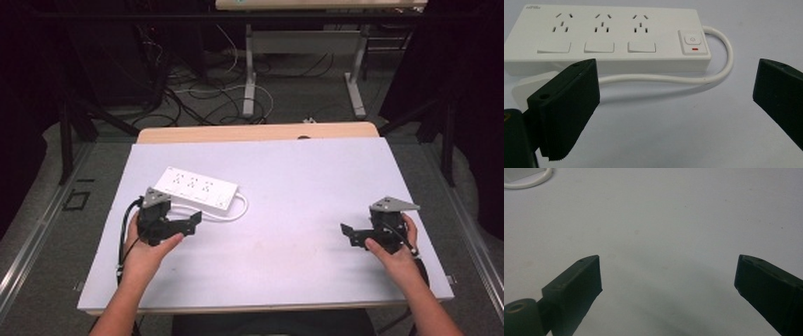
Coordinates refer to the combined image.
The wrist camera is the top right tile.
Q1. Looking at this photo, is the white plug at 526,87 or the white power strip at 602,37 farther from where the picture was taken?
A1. white power strip

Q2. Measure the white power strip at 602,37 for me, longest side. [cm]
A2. 21.0

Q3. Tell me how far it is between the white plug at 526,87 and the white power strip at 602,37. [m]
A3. 0.086

